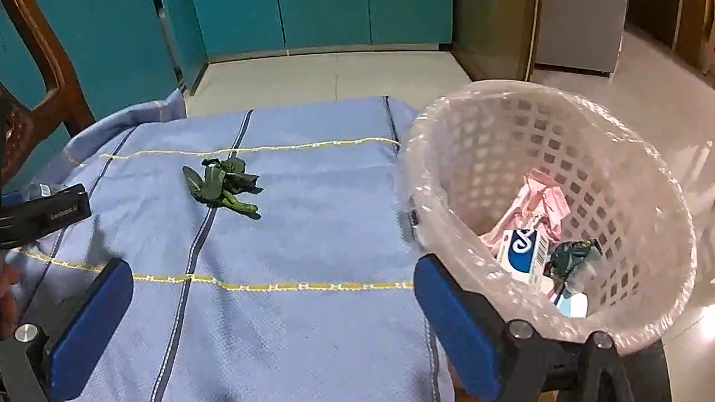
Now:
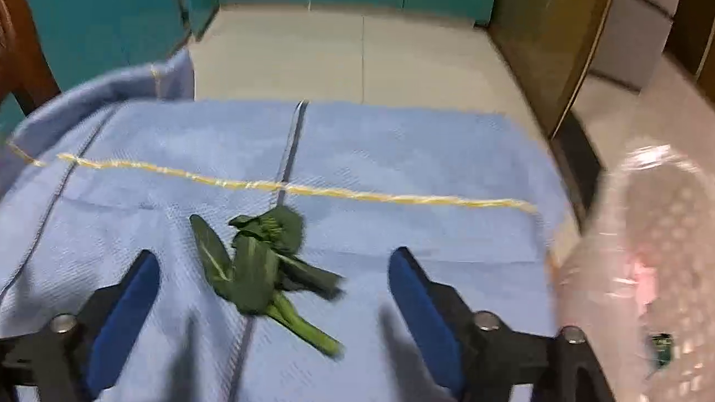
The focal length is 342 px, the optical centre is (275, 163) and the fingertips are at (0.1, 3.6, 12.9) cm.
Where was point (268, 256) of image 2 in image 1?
[220, 172]
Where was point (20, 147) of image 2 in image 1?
[71, 155]
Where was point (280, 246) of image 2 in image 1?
[228, 169]
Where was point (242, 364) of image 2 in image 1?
[207, 230]
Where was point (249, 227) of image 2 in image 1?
[212, 163]
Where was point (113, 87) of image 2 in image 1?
[131, 114]
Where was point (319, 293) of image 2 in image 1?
[250, 191]
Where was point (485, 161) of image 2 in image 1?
[364, 121]
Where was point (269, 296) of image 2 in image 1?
[221, 192]
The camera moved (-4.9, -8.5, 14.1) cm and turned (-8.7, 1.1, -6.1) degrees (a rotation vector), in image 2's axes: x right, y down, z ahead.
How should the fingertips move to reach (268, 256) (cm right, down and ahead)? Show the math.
Match in image 1: (220, 172)
Lens distortion: small
Without the rotation = (220, 172) rotated by (8.7, -1.1, 6.1) degrees = (215, 114)
Parallax in y = 114 - 256 = -142 px
Pixels from centre = 114 - 163 = -49 px
Depth = (focal length · move down - pixels from centre · move ahead) / parallax = (342 · (-8.5) - (-49) · 14.1) / (-142) = (-2907 - (-690.9)) / (-142) = -2216.1 / (-142) = 15.6 cm
Right of the camera ≈ -0.3 cm
Down from the camera ≈ 4.4 cm
From the fingertips = (right, down, depth) - fingertips = (-0.3, 4.4, 15.6) - (0.1, 3.6, 12.9) = (-0.4, 0.8, 2.7) cm
Between the fingers? no
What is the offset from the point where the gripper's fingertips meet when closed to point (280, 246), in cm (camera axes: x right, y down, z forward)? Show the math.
Match in image 1: (228, 169)
Lens distortion: small
Without the rotation = (228, 169) rotated by (8.7, -1.1, 6.1) degrees = (223, 111)
Parallax in y = 111 - 246 = -135 px
Pixels from centre = 111 - 163 = -52 px
Depth = (focal length · move down - pixels from centre · move ahead) / parallax = (342 · (-8.5) - (-52) · 14.1) / (-135) = (-2907 - (-733.2)) / (-135) = -2173.8 / (-135) = 16.1 cm
Right of the camera = (x - centre x) · depth / focal length = (280 - 275) · 16.1 / 342 = 0.2 cm
Down from the camera = (y - centre y) · depth / focal length = (246 - 163) · 16.1 / 342 = 3.9 cm
From the fingertips = (right, down, depth) - fingertips = (0.2, 3.9, 16.1) - (0.1, 3.6, 12.9) = (0.1, 0.3, 3.2) cm
Between the fingers? no
